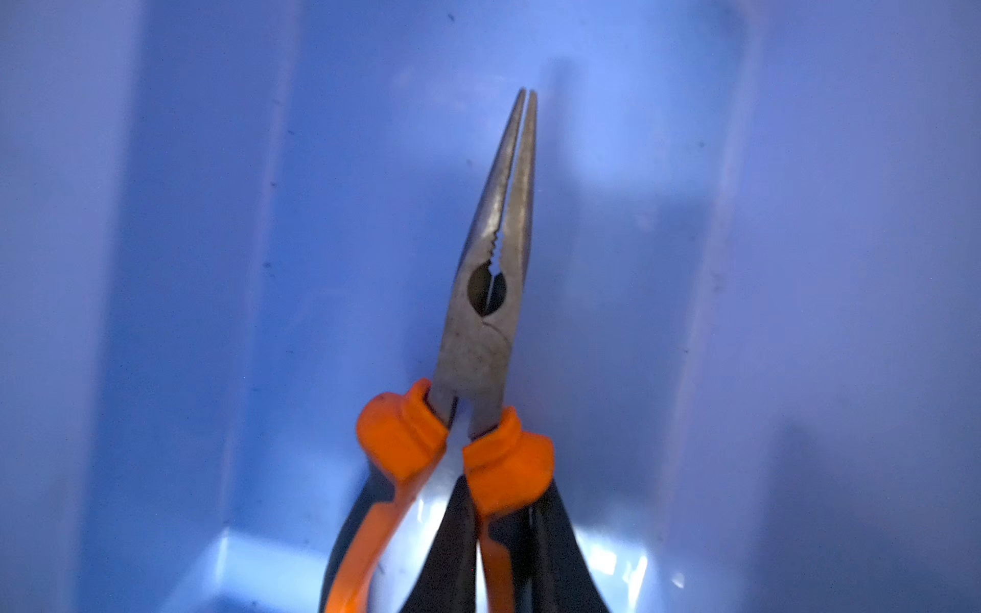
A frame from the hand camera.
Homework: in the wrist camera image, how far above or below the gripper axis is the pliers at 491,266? That's 5.7 centimetres up, gripper frame.
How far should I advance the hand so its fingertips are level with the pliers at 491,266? Approx. 1.5 centimetres.
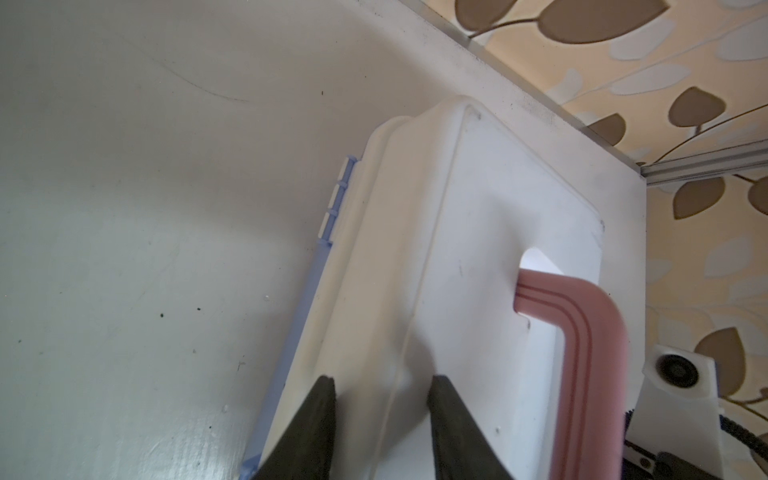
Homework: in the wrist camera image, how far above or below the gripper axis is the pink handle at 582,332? That's 2.5 centimetres up, gripper frame.
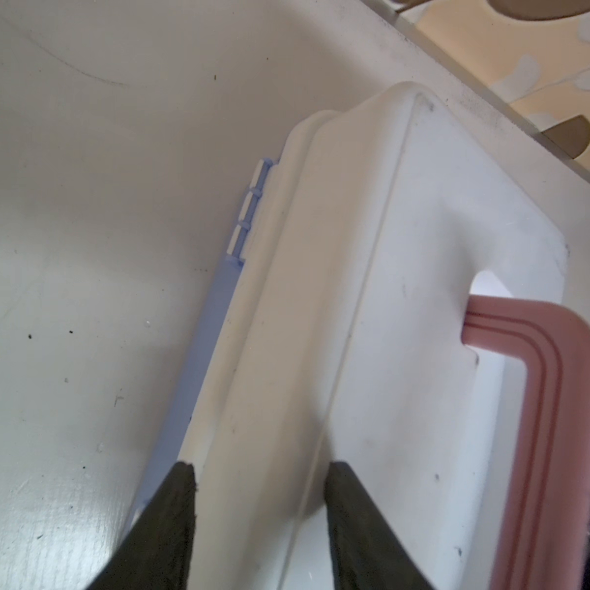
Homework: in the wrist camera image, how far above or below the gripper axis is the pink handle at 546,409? That's 2.1 centimetres up, gripper frame.
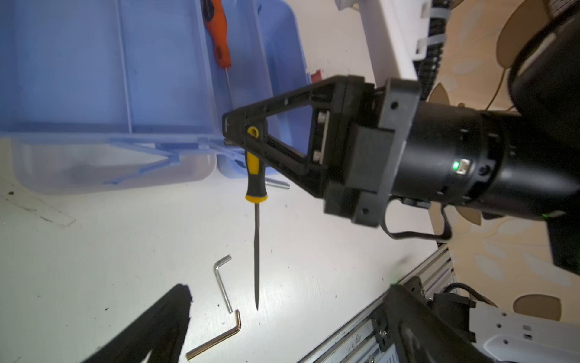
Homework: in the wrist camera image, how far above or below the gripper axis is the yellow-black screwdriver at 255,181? That's 1.7 centimetres up, gripper frame.
